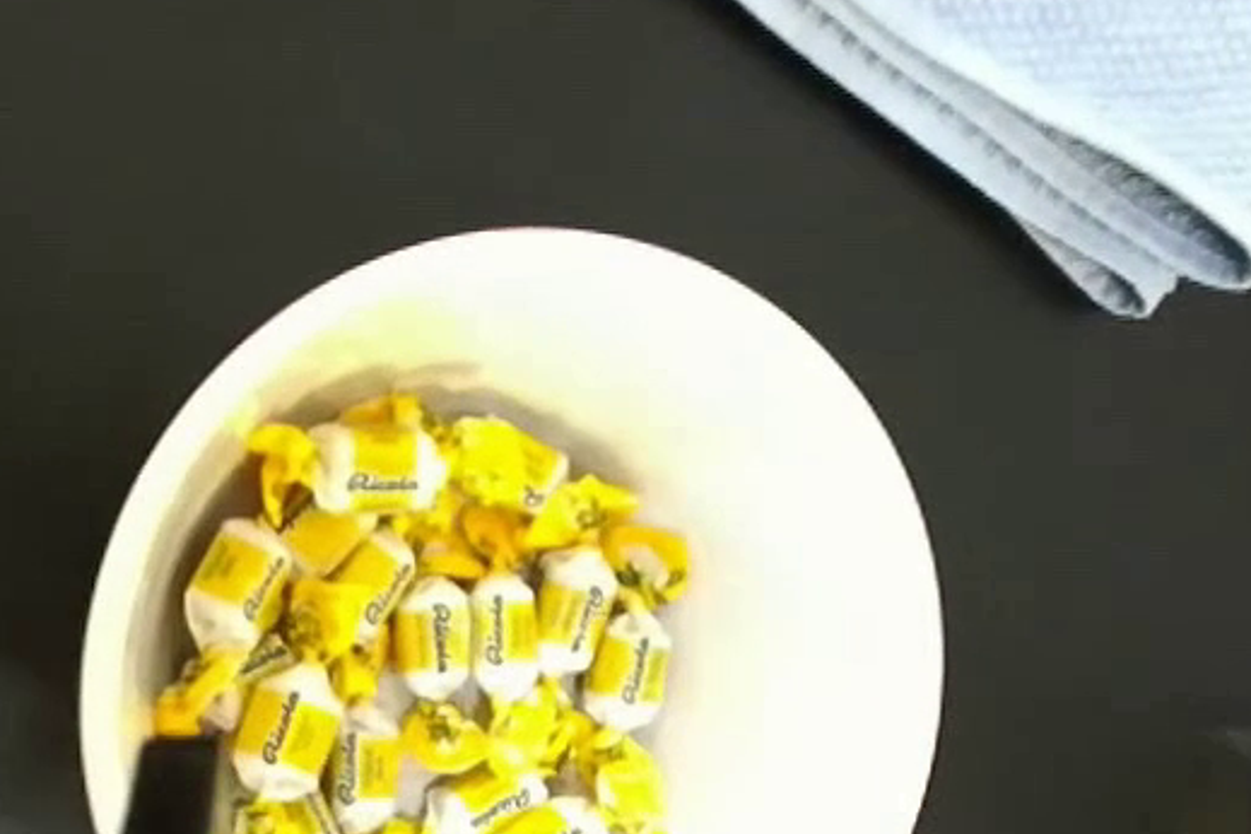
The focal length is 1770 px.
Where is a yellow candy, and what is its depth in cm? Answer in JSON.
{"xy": [512, 466], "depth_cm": 35.8}
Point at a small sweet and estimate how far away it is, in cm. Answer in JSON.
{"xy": [244, 570], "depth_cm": 34.0}
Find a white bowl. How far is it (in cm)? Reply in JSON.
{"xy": [565, 329], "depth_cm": 32.8}
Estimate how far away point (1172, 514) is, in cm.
44.8
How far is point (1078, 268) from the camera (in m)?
0.417
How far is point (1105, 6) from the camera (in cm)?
39.5
